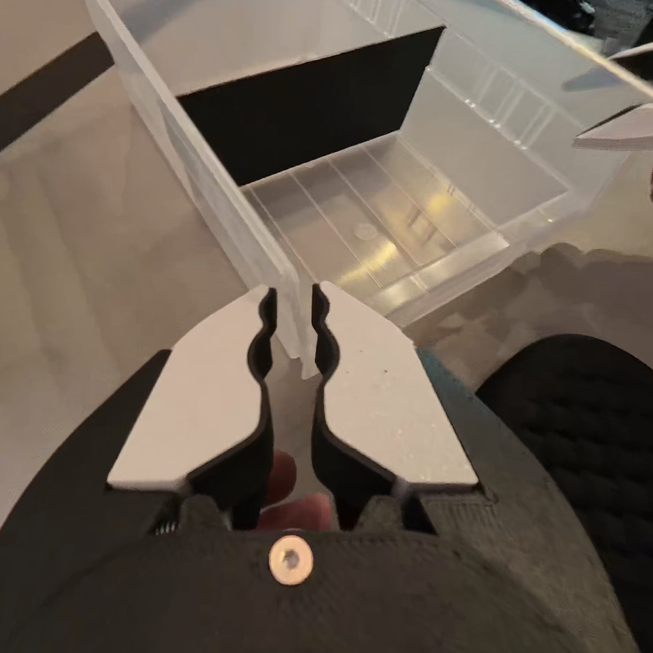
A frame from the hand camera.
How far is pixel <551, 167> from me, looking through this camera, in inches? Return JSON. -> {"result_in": 8.9}
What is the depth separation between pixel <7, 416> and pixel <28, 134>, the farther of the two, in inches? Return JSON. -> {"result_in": 3.1}
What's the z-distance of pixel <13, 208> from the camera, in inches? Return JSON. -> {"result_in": 8.3}
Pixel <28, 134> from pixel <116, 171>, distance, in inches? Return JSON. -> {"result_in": 3.1}
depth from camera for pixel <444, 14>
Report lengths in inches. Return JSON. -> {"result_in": 9.3}
